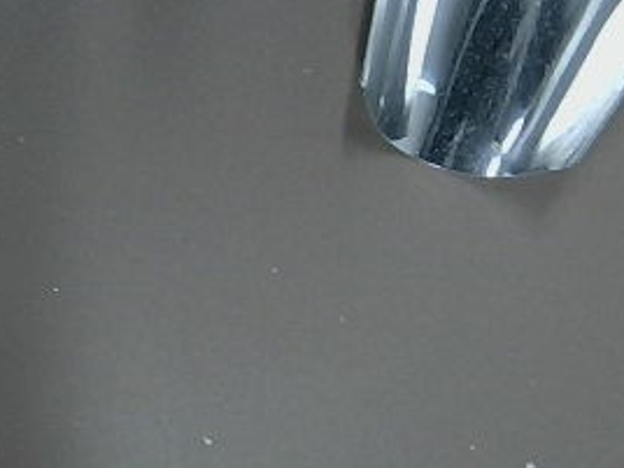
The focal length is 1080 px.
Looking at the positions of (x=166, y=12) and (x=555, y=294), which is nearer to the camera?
(x=166, y=12)

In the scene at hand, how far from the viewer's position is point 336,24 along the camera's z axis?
34.3 centimetres

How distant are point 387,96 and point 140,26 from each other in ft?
0.262

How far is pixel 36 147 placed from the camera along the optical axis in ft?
1.088

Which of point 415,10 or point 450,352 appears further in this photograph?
point 450,352

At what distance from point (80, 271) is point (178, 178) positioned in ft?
0.141

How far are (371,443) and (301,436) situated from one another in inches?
0.89

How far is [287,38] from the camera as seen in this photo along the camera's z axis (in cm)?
34.1

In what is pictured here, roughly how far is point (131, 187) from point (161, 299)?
3.7 centimetres

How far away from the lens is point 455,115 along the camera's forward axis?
1.092ft

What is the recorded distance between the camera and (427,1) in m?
0.325

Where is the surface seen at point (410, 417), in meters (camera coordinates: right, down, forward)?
(0.031, 0.059, 0.355)

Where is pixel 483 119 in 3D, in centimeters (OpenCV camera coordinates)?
(5.1, -3.4, 33.3)

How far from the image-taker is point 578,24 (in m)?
0.327

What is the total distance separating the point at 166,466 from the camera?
0.344 m

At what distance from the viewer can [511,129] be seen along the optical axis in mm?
332

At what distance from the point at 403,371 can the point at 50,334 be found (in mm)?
114

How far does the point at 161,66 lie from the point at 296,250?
72 millimetres

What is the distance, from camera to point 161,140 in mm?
337

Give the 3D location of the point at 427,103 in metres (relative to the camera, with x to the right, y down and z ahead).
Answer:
(0.034, -0.040, 0.333)
